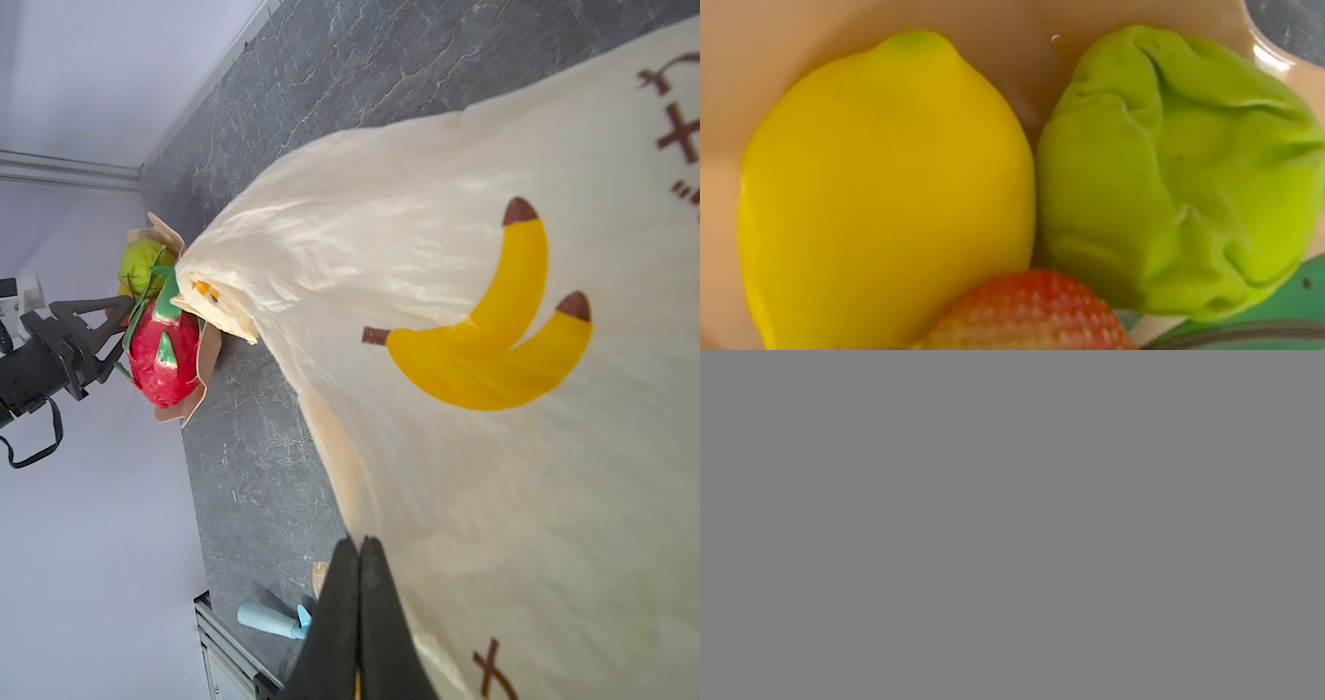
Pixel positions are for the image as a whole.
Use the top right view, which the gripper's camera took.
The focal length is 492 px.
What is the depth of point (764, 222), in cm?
9.3
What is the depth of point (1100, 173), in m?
0.100
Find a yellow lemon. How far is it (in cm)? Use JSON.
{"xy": [886, 212], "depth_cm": 8.5}
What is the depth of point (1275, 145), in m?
0.102
